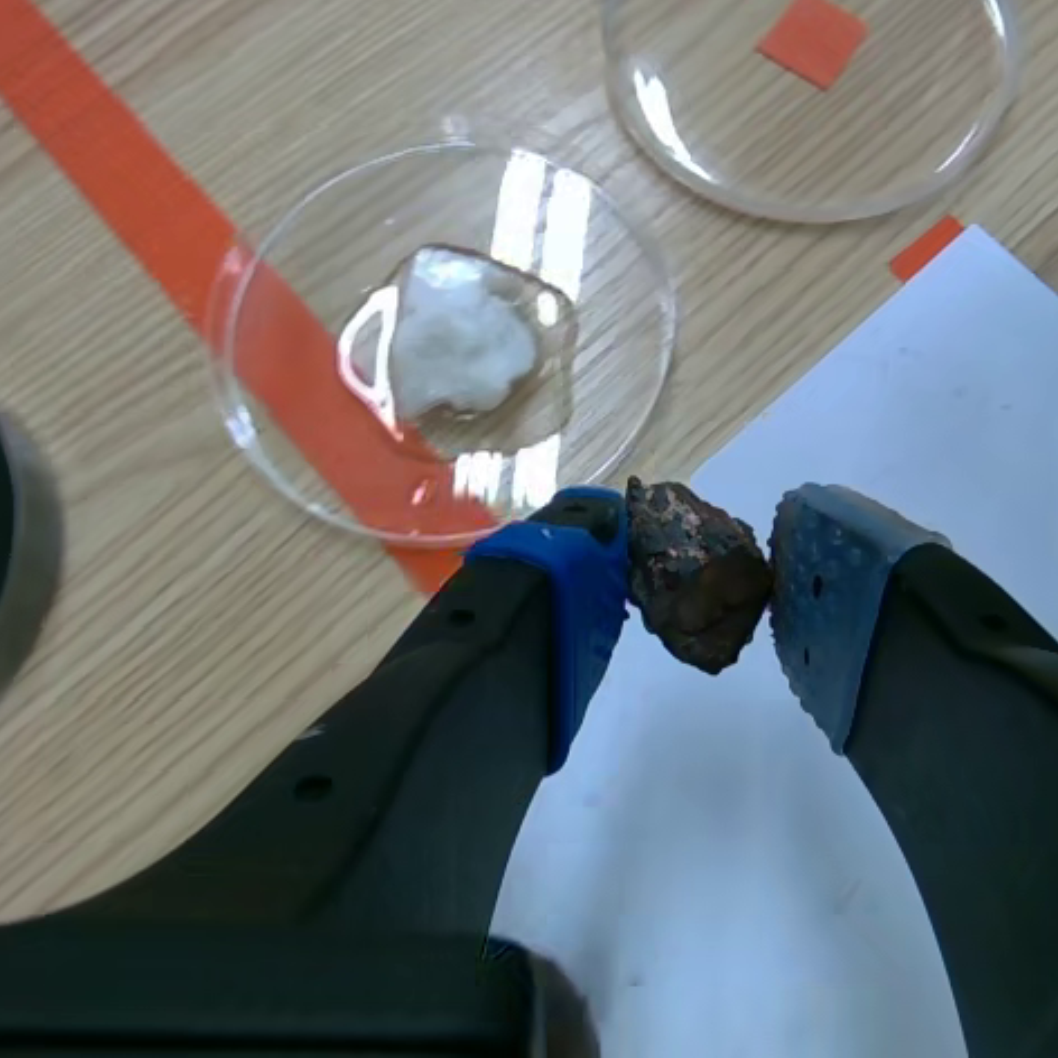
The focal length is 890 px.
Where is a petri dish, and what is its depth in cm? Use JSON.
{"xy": [821, 99], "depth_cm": 19.4}
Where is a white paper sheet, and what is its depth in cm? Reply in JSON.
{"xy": [711, 873], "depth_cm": 15.3}
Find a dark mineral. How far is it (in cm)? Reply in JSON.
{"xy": [700, 577], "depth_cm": 12.4}
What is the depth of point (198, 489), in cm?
17.2
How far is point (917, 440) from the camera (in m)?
0.174
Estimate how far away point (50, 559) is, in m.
0.166
